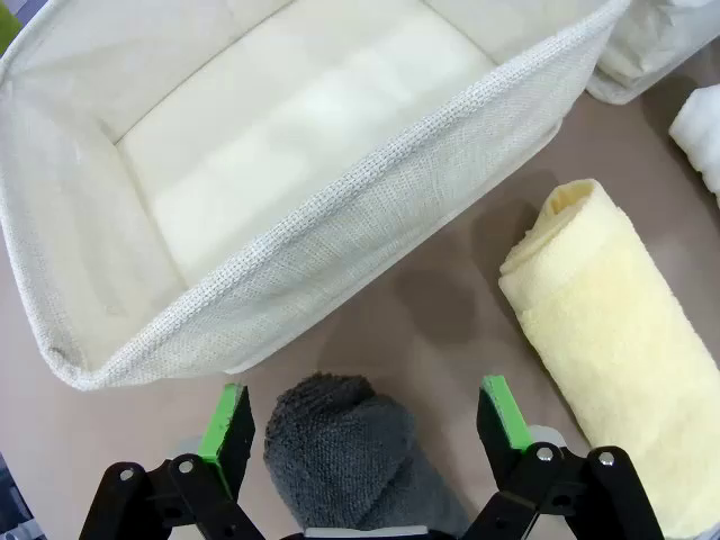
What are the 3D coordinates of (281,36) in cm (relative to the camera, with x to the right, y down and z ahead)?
(-6.0, -18.3, 27.1)

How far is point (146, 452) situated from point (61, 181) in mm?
196

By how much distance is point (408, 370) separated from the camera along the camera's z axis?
0.776ft

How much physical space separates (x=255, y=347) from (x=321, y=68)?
19.6cm

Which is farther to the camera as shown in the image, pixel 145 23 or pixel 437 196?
pixel 145 23

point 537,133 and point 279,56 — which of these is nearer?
point 537,133

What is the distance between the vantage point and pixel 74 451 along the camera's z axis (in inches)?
10.30

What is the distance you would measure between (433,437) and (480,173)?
153mm

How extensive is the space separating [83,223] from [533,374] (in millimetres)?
275

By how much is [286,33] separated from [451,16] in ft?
0.41

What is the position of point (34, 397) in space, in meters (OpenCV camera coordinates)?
(-0.296, 0.110, 0.274)

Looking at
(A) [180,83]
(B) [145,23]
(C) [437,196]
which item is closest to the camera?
(C) [437,196]

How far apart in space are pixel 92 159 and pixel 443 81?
0.24m

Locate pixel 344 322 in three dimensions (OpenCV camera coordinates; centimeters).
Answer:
(-0.9, 2.8, 24.5)

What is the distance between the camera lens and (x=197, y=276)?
256 millimetres

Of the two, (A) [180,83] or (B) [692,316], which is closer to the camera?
(B) [692,316]

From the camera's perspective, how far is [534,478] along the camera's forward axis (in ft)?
0.29

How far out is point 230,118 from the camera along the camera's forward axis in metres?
0.27

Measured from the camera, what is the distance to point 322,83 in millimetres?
261

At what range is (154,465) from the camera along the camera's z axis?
0.823 ft

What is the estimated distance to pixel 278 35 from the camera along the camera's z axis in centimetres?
27.1

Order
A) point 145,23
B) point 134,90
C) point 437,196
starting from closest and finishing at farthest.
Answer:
point 437,196
point 145,23
point 134,90

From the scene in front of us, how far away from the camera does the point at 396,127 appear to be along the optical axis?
250 mm
